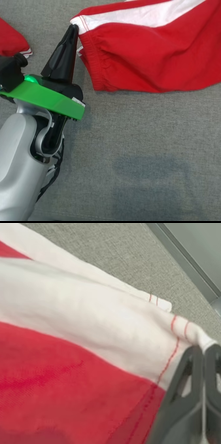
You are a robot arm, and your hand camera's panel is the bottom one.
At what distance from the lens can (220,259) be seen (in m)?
0.553

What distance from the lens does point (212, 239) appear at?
0.544 metres

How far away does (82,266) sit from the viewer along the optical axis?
214mm

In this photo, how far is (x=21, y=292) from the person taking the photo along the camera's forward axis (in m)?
0.187

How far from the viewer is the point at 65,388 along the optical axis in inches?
7.35

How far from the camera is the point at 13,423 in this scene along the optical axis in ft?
0.585

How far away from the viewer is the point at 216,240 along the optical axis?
0.539 m

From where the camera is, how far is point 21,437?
175 millimetres

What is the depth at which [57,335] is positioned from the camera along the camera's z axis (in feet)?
0.627
